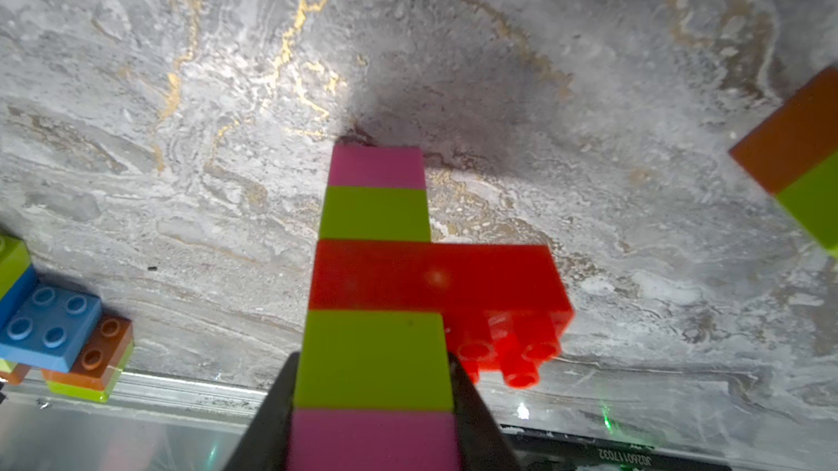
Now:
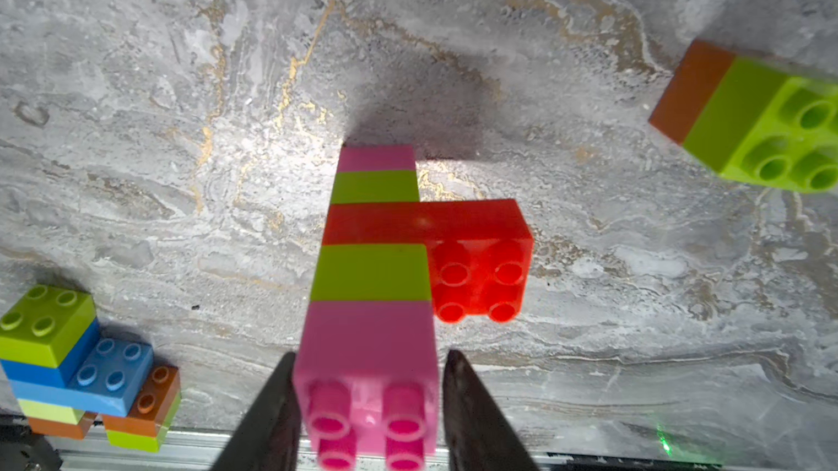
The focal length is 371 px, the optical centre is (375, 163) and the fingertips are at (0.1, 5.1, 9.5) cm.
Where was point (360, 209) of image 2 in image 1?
[357, 250]
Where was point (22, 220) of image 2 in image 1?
out of view
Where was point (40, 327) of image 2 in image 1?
out of view
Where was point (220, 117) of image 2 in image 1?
[193, 63]
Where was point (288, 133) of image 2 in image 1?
[284, 97]
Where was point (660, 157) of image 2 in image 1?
[723, 191]
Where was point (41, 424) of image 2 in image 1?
out of view
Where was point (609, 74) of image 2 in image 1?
[707, 90]
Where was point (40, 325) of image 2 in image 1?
out of view
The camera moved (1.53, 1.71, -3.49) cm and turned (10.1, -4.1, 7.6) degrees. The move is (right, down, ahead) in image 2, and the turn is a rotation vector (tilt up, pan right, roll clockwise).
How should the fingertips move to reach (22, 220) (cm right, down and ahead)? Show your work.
In image 1: out of view, so can't triangulate
Depth by eye ≈ 18.9 cm
Right of the camera ≈ -18.0 cm
Down from the camera ≈ 2.7 cm
Offset = (right, down, depth) − fingertips = (-18.0, 2.7, 18.9) − (0.1, 5.1, 9.5) = (-18.1, -2.4, 9.4) cm
If I closed now, would that point be between the fingertips? no
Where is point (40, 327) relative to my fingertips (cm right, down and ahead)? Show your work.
In image 1: out of view, so can't triangulate
Depth by eye ≈ 18.9 cm
Right of the camera ≈ -17.1 cm
Down from the camera ≈ 7.8 cm
Offset = (right, down, depth) − fingertips = (-17.1, 7.8, 18.9) − (0.1, 5.1, 9.5) = (-17.2, 2.7, 9.4) cm
If I closed now, would that point be between the fingertips? no
